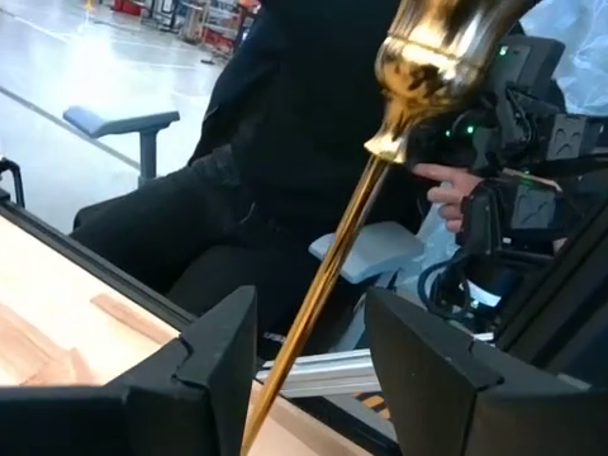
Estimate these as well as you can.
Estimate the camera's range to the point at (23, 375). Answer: 206 mm
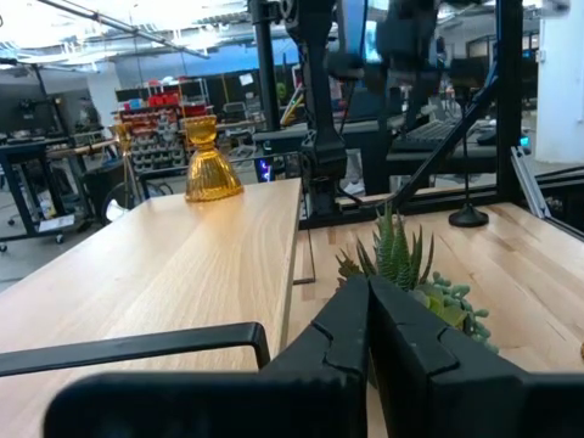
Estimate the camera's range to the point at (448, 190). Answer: 732 mm
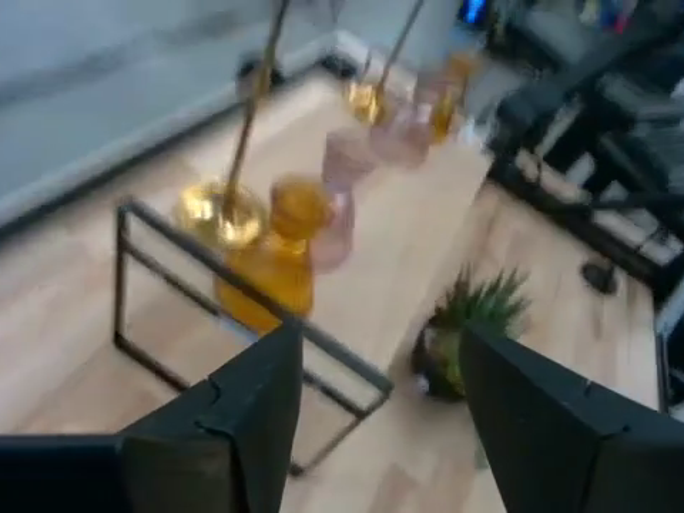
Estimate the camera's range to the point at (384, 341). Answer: 306 mm
